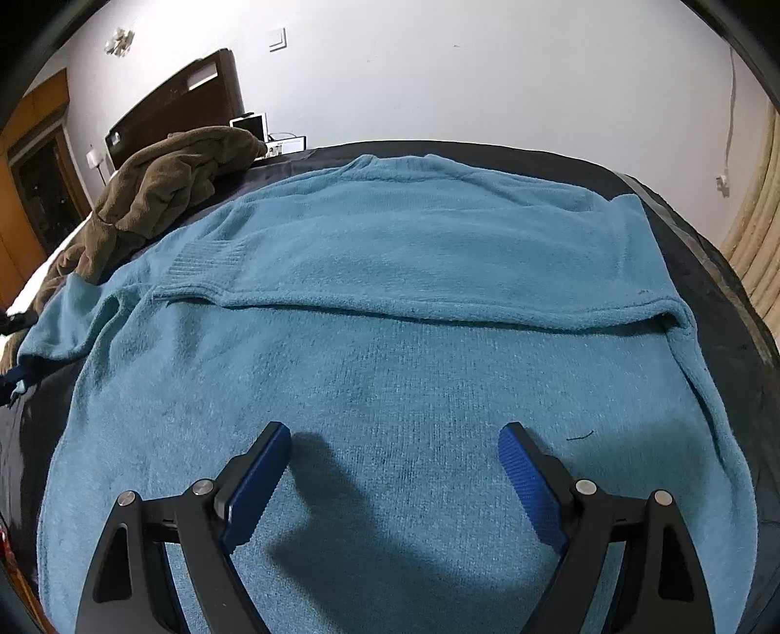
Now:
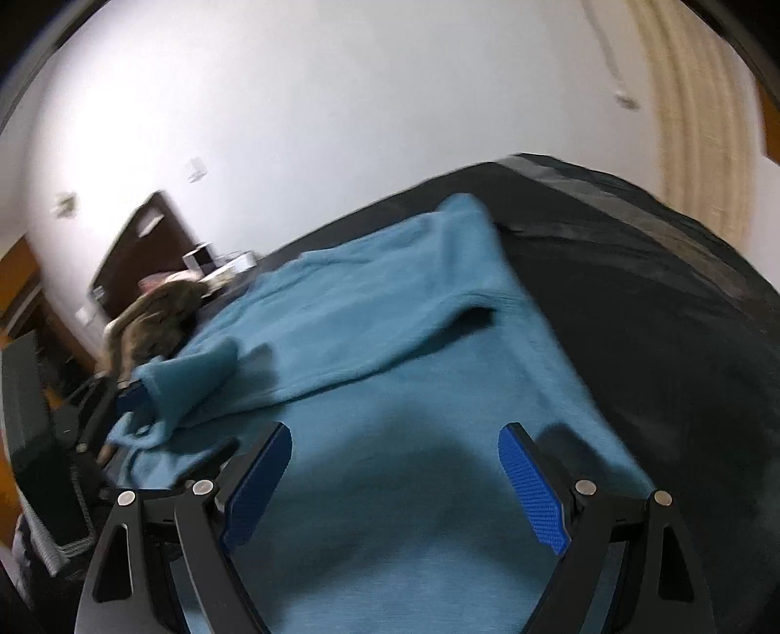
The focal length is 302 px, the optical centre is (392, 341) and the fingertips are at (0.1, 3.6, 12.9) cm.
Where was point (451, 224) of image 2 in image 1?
[628, 218]
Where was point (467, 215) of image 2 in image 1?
[641, 218]
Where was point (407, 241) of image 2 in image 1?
[568, 205]
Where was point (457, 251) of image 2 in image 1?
[634, 247]
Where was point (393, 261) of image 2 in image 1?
[558, 218]
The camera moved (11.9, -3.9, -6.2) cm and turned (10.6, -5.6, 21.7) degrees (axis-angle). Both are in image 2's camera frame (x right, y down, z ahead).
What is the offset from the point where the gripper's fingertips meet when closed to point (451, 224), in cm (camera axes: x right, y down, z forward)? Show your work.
In image 1: (628, 218)
Lens distortion: too large to triangulate
Depth by eye ~ 24.5 cm
Right of the camera ~ 5.2 cm
Down from the camera ~ -10.2 cm
From the fingertips = (right, down, depth) - fingertips = (5.2, -10.2, 24.5) - (0.1, 3.6, 12.9) = (5.1, -13.8, 11.6) cm
Between the fingers? no
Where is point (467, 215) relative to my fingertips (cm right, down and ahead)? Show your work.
In image 1: (641, 218)
Lens distortion: too large to triangulate
Depth by eye ~ 24.6 cm
Right of the camera ~ 6.7 cm
Down from the camera ~ -11.2 cm
From the fingertips = (right, down, depth) - fingertips = (6.7, -11.2, 24.6) - (0.1, 3.6, 12.9) = (6.6, -14.8, 11.7) cm
Between the fingers? no
